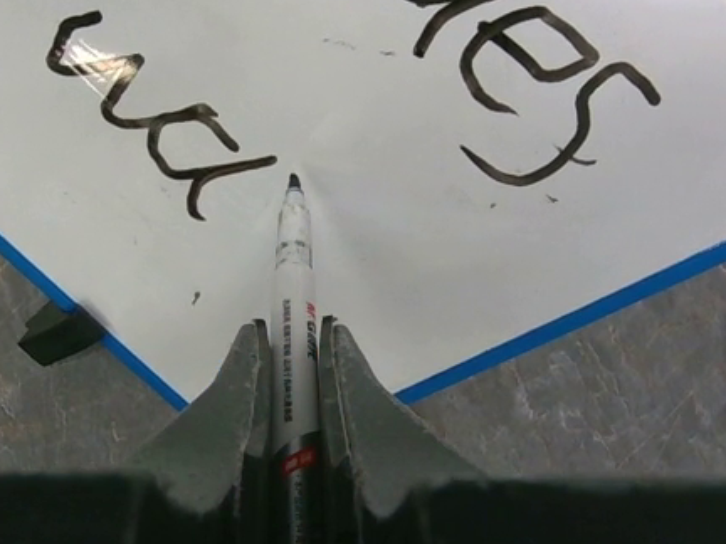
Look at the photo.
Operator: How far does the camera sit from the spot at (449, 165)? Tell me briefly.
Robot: The range from the camera to the spot at (449, 165) is 7.5 in.
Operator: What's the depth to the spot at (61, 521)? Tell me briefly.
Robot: The camera sees the spot at (61, 521) at a depth of 1.2 in.
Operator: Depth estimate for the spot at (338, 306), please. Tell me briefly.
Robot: The distance from the camera to the spot at (338, 306) is 8.8 in.
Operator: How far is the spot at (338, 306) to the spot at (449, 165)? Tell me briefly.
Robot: Going straight from the spot at (338, 306) to the spot at (449, 165) covers 2.3 in.
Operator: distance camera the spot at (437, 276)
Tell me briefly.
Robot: The camera is separated from the spot at (437, 276) by 8.4 in.
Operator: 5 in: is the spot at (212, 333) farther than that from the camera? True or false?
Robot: true
